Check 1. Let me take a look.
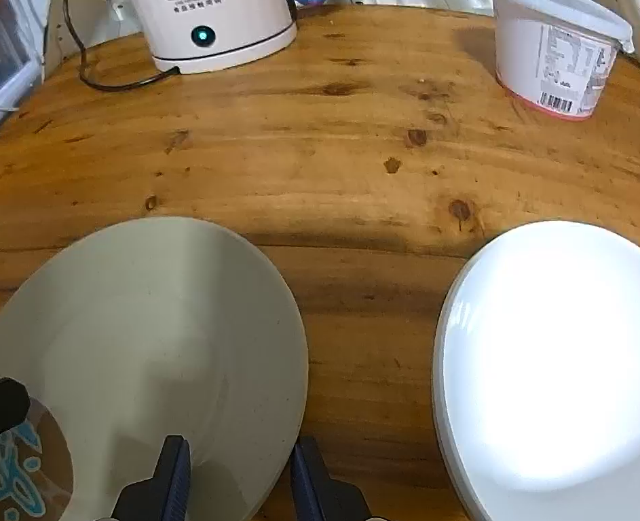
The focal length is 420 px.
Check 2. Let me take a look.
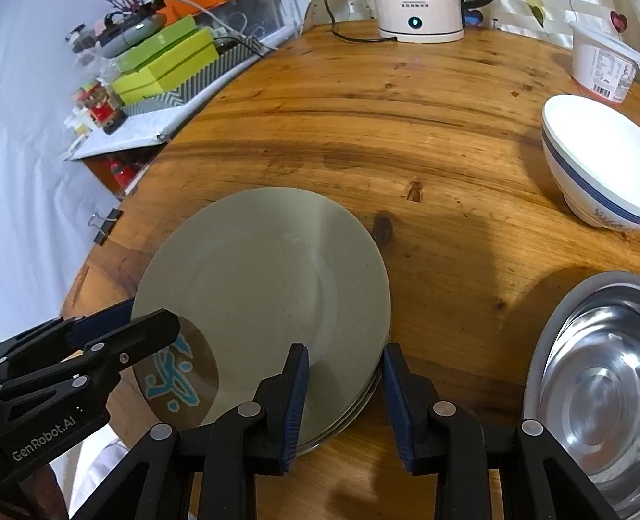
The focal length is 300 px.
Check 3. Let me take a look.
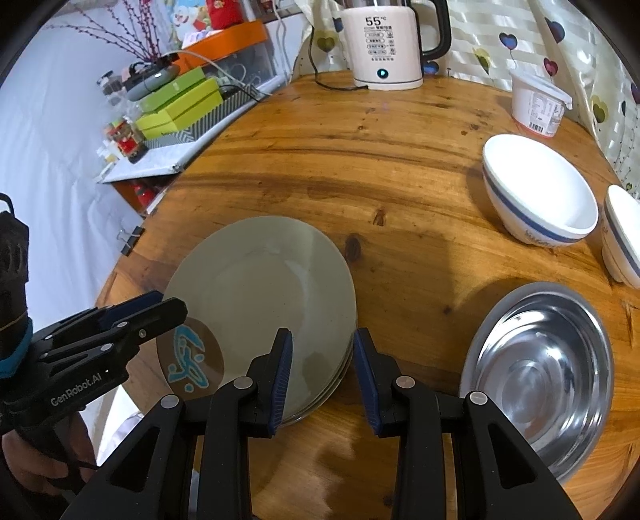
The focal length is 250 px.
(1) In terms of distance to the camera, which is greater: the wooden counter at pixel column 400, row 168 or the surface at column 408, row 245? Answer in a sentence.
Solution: The wooden counter at pixel column 400, row 168 is deeper.
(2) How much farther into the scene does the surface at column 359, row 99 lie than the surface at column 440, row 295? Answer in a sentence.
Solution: Depth difference is 0.185 meters.
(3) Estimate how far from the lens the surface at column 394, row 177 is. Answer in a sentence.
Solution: It's roughly 0.224 meters from the lens.
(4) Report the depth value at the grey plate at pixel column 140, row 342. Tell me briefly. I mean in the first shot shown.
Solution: Close to 0.143 meters.
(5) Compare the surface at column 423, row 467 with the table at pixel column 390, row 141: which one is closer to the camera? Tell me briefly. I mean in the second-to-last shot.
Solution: Going with the surface at column 423, row 467.
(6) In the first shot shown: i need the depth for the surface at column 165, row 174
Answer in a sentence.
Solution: I'd estimate 0.249 meters.
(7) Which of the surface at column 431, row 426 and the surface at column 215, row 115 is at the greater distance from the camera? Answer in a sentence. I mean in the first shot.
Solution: The surface at column 215, row 115 is the more distant one.
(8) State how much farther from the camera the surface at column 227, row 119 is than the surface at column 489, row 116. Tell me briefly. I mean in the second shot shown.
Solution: Roughly 0.113 meters.
